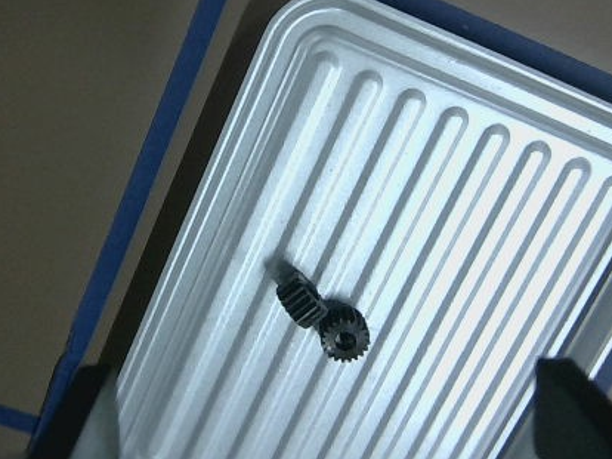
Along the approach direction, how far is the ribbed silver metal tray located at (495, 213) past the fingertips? 14.4 cm.
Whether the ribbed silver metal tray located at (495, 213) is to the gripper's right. Yes
